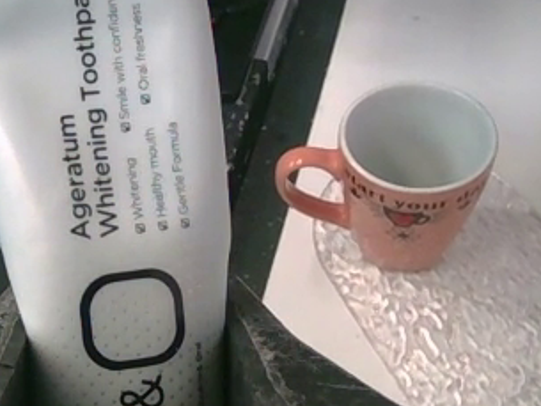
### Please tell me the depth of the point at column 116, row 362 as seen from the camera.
Around 0.109 m.

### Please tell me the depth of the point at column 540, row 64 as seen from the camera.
Around 0.510 m.

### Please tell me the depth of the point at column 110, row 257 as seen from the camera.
Around 0.107 m.

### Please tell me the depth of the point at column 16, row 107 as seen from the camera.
Around 0.102 m.

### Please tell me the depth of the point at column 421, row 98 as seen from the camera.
Around 0.382 m.

